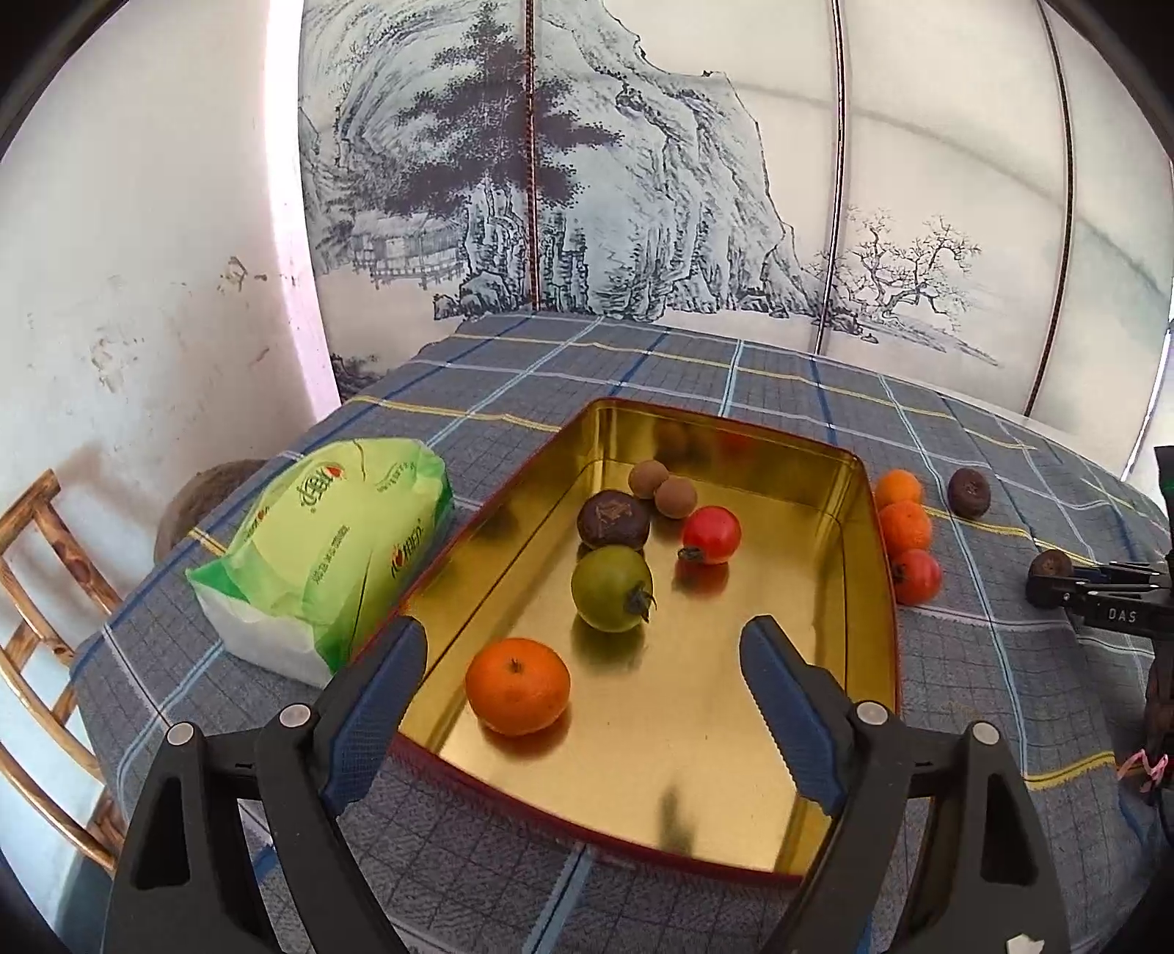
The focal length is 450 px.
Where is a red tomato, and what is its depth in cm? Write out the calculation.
Location: (711, 534)
Edges: (706, 564), (717, 506)
Size in the image = sqrt((717 - 706)^2 + (564 - 506)^2) = 59 px
Physical size: about 3.0 cm
Depth = focal length * physical size / size in the image = 450 * 3.0 / 59 = 22.9 cm
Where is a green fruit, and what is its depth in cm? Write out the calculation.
Location: (613, 577)
Edges: (598, 549), (628, 629)
Size in the image = sqrt((628 - 598)^2 + (629 - 549)^2) = 85 px
Physical size: about 3.6 cm
Depth = focal length * physical size / size in the image = 450 * 3.6 / 85 = 19.1 cm
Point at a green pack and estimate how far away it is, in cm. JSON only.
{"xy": [336, 538], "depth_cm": 16.7}
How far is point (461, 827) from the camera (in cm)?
12.6
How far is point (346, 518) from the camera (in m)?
0.175
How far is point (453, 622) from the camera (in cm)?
18.7
